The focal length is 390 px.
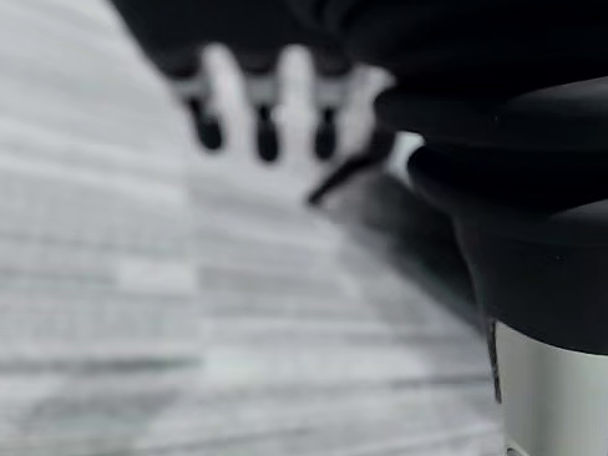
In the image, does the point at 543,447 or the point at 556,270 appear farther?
the point at 543,447

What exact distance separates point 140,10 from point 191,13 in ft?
0.039

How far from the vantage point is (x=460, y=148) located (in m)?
0.078

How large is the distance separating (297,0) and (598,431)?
0.118 metres

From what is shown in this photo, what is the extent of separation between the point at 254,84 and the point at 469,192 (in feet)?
0.309

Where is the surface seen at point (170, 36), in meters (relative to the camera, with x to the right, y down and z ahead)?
(-0.035, -0.050, 0.104)

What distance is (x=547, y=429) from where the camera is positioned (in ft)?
0.312

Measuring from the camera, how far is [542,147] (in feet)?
0.204

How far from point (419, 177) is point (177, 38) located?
7.3cm

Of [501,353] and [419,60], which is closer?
[419,60]

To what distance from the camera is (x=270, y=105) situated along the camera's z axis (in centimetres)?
15.8

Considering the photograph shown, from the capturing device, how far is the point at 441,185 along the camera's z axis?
82 mm

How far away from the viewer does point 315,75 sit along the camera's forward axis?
14.0cm

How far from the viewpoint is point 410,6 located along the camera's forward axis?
6.4 centimetres

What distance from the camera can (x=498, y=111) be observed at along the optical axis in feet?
0.204

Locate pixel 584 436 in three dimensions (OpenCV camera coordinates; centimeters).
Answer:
(6.7, 4.9, 9.1)

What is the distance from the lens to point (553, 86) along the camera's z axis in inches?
2.34

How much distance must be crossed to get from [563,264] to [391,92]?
4.9 cm

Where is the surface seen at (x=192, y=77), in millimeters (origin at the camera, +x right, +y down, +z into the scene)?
(-38, -51, 134)

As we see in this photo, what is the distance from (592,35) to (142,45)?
10.2cm
